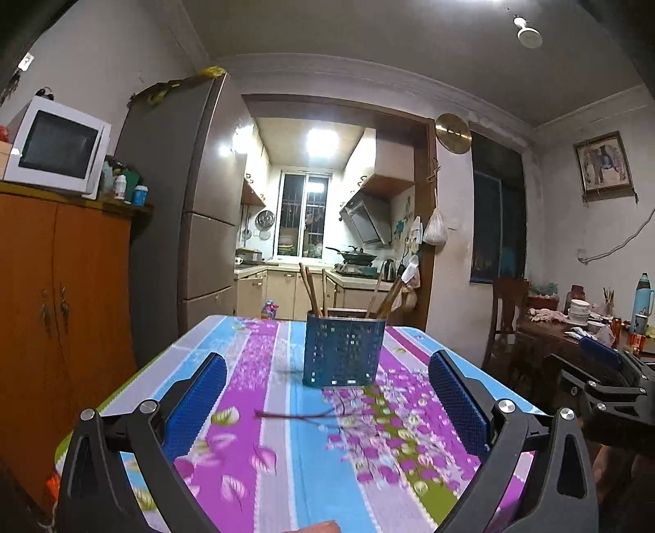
Q: What depth does the camera see the spot at pixel <327, 158> at?
A: 10.6 feet
Q: What's the length of the vector from the spot at pixel <212, 379> to the spot at pixel <318, 344>?
A: 1.1 feet
Q: Nearer to camera: the spot at pixel <393, 207>, or the spot at pixel <335, 224>?
A: the spot at pixel <393, 207>
Q: In this image, which is closer: the spot at pixel <212, 379> or the spot at pixel <318, 344>?
A: the spot at pixel <212, 379>
Q: Which object lies further away from the lens, the spot at pixel <331, 229> or the spot at pixel <353, 480>?
A: the spot at pixel <331, 229>
